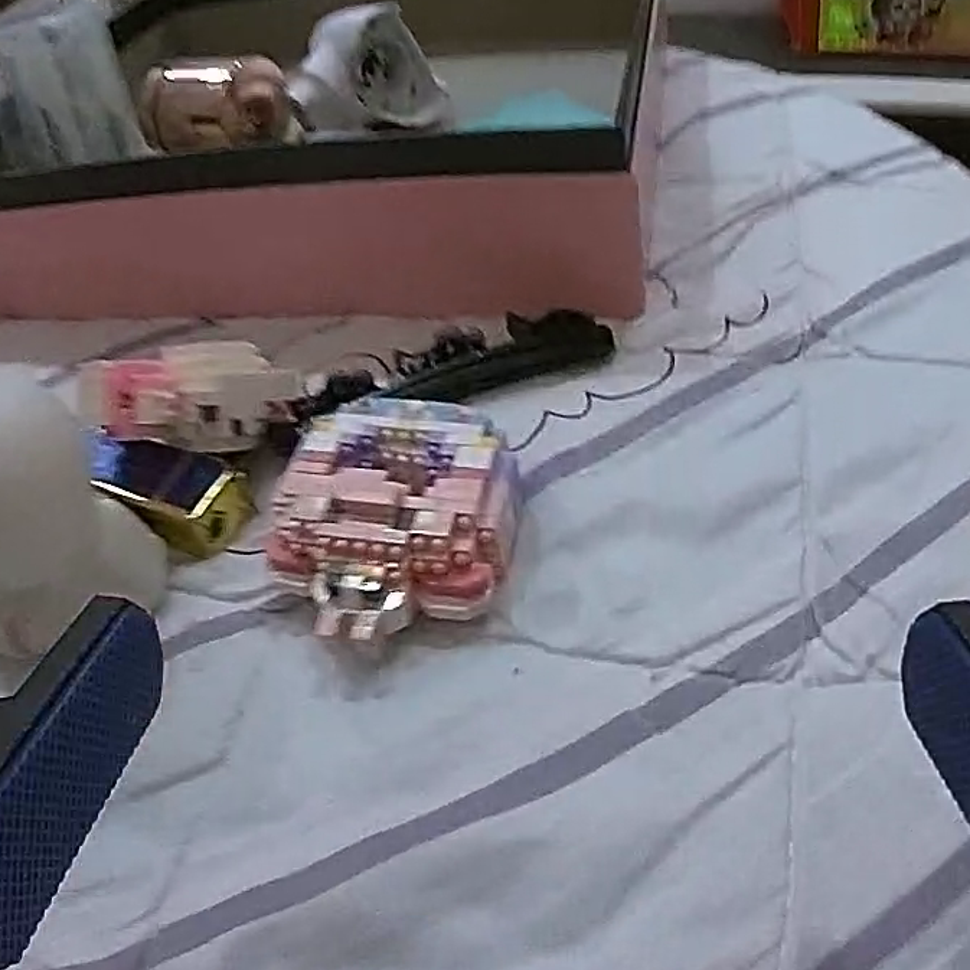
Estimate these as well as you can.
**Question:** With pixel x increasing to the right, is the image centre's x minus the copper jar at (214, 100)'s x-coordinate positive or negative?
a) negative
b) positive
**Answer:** b

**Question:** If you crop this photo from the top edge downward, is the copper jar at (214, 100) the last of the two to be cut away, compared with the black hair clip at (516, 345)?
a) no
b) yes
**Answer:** a

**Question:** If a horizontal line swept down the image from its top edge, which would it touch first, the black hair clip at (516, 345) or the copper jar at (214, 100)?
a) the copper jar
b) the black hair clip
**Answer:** a

